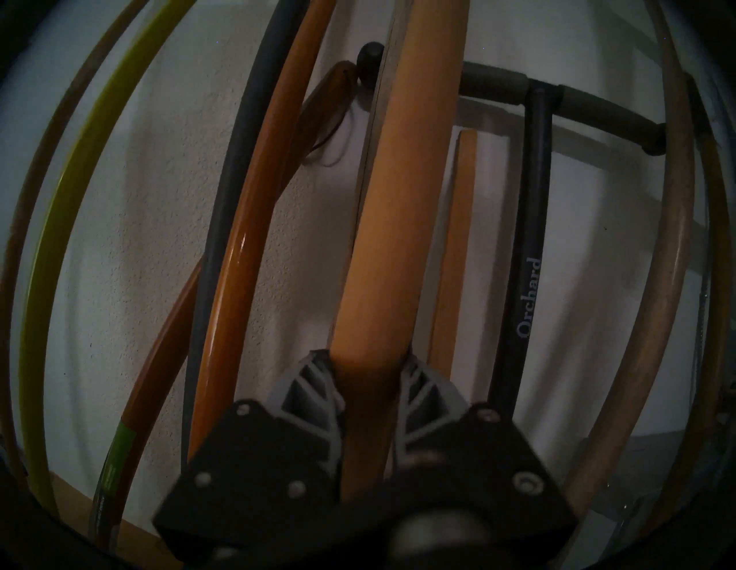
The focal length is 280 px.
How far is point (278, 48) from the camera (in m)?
0.213
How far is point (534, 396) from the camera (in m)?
0.316
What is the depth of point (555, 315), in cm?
31.3
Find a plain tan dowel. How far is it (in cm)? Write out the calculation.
Location: (398, 219)
Opposite edges: (355, 239), (428, 253)
Size in pixels = √((428 - 355)² + (253 - 239)²) = 74 px
Actual size ≈ 2.8 cm
Distance from the camera = focal length · actual size / size in pixels = 280 · 2.8 / 74 = 10.6 cm
